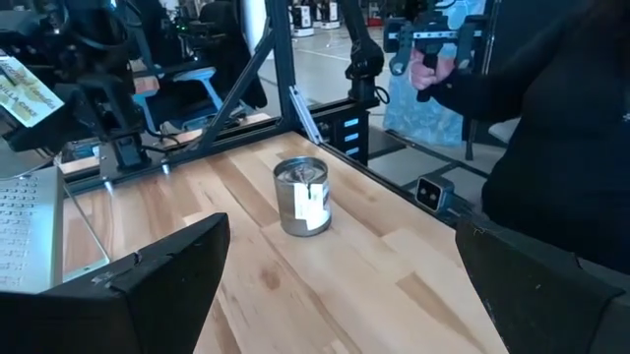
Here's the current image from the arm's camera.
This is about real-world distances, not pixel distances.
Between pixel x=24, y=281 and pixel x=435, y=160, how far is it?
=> Best guess: 261.1 centimetres.
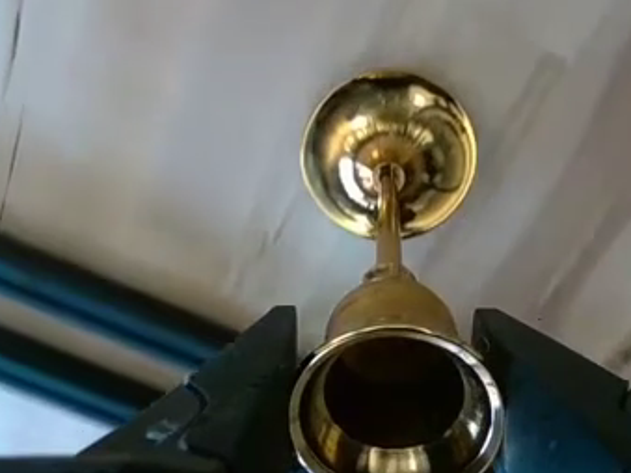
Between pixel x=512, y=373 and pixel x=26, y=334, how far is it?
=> Best guess: 28.8 centimetres.
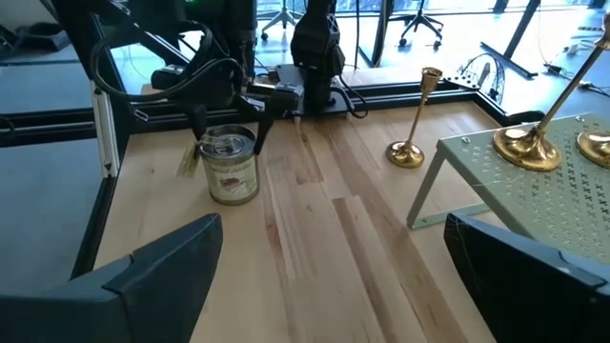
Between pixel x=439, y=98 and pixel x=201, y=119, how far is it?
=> Best guess: 52.9 centimetres.
